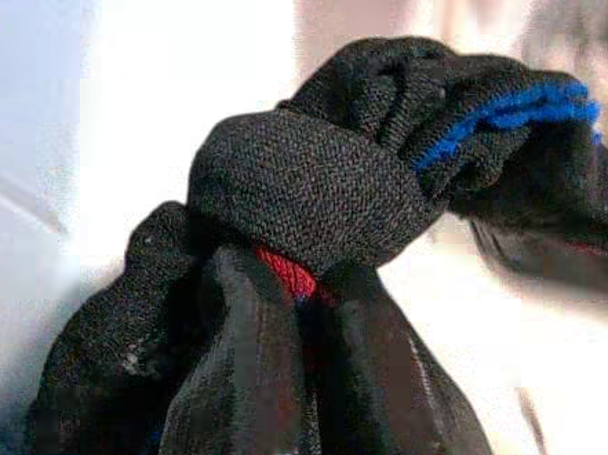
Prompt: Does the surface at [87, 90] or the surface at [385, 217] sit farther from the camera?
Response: The surface at [87, 90]

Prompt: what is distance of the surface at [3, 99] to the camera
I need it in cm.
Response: Around 17.8cm

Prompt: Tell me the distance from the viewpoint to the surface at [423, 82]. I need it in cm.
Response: Around 9.8cm

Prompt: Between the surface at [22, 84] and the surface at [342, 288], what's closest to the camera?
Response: The surface at [342, 288]

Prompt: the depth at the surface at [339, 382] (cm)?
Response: Around 6.7cm

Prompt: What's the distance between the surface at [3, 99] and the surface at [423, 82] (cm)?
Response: Around 14.6cm

